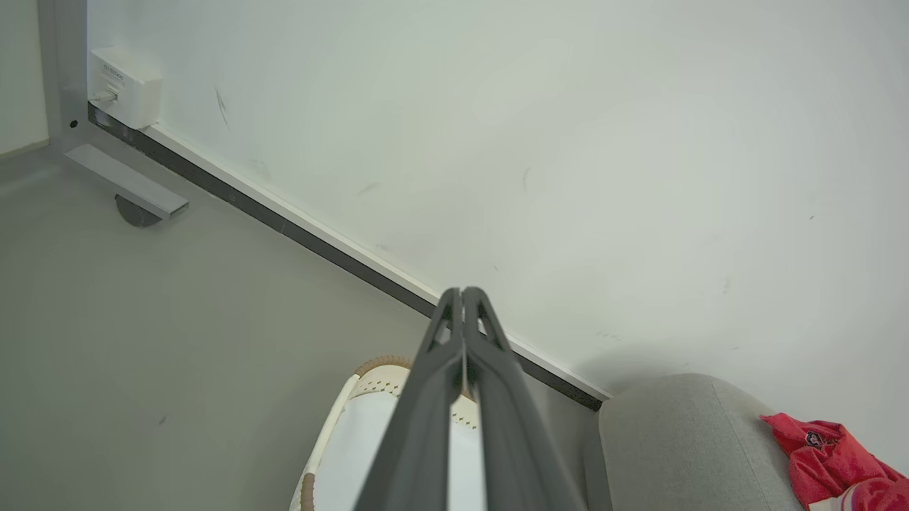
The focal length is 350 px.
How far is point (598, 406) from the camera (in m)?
0.857
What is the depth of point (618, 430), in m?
0.632
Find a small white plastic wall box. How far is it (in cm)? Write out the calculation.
Pixel: (124, 89)
Edge pixels: (121, 122), (127, 51)
Apparent size = sqrt((127 - 121)^2 + (122 - 51)^2) = 71 px
True size ≈ 10.9 cm
Depth = focal length * true size / apparent size = 350 * 10.9 / 71 = 53.7 cm
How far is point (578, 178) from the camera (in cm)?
54.0
